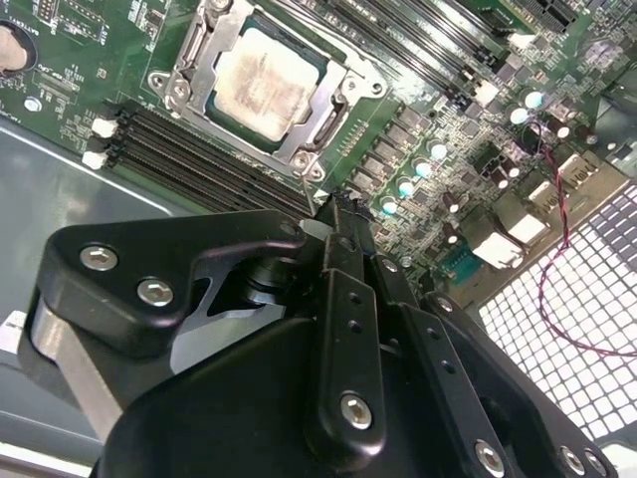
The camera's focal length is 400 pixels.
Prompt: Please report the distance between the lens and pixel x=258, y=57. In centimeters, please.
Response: 18.1 cm

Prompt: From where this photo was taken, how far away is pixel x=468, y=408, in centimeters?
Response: 7.3 cm

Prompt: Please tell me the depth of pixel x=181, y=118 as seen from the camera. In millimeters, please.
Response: 205 mm

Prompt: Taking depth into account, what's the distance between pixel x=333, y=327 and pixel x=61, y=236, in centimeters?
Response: 5.3 cm

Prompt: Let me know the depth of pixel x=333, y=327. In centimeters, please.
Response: 7.9 cm

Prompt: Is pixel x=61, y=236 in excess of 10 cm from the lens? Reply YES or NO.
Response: NO

